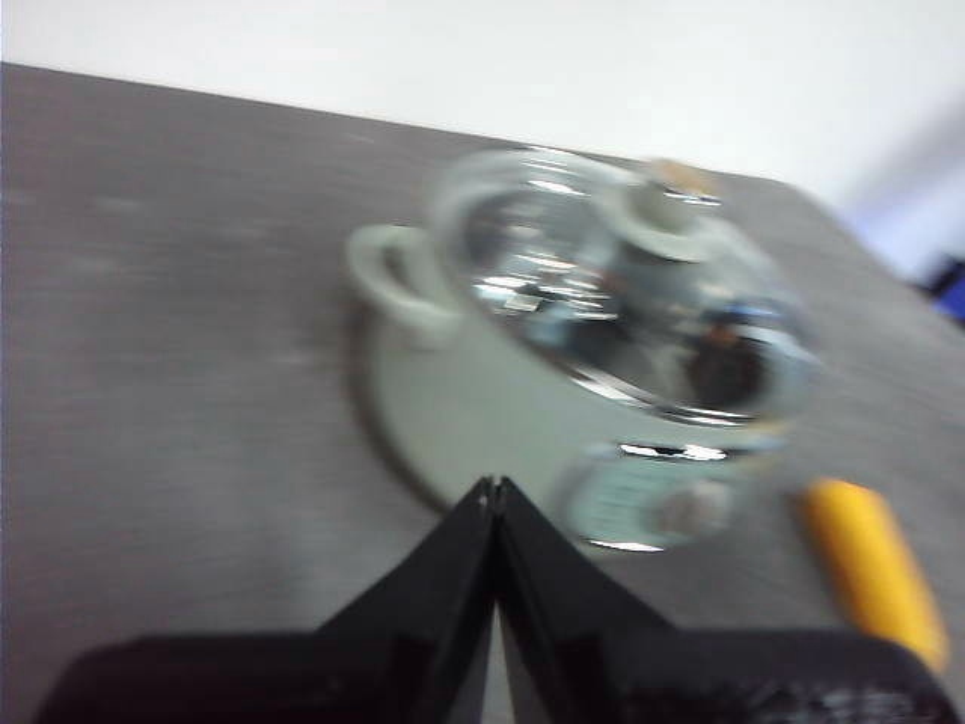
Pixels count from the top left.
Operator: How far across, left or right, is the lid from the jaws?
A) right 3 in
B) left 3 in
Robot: A
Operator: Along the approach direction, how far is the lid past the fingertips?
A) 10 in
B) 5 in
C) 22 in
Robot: A
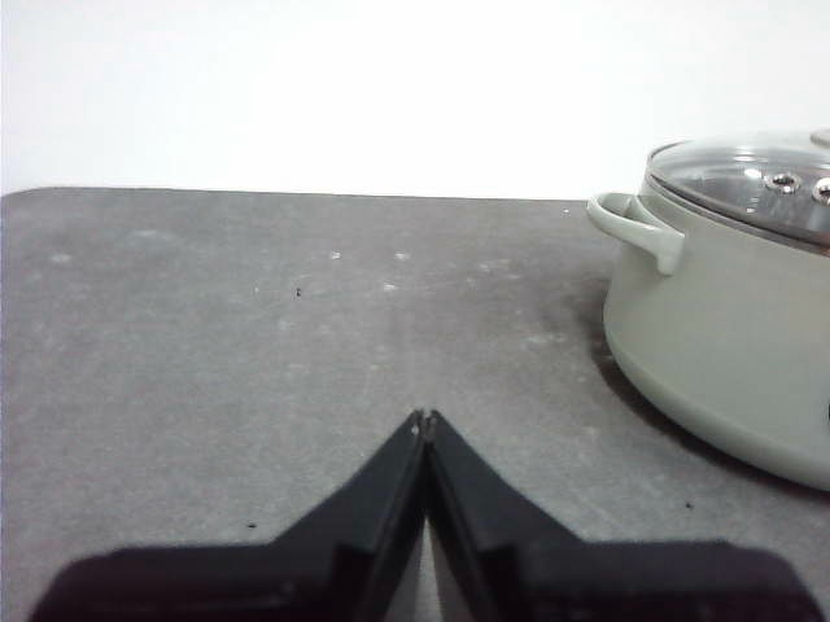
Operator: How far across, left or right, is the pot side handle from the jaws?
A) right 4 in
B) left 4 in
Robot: A
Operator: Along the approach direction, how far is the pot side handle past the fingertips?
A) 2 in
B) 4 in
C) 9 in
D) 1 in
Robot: C
